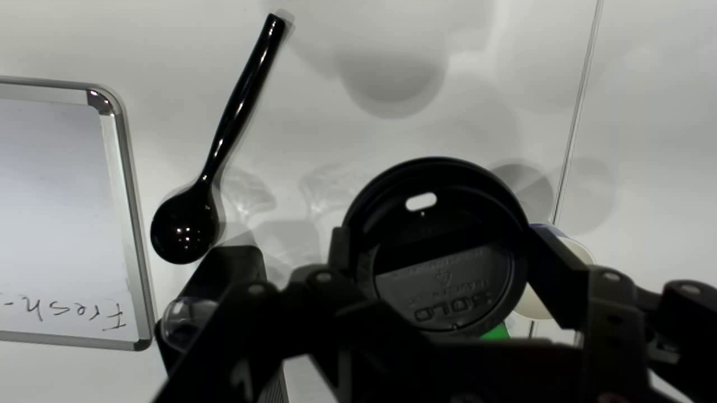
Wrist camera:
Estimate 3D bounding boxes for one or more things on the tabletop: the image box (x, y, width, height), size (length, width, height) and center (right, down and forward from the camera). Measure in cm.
1. black plastic spoon: [150, 14, 136, 250]; [23.8, 5.4, 2.5]; [-12.2, -4.6, 35.9] cm

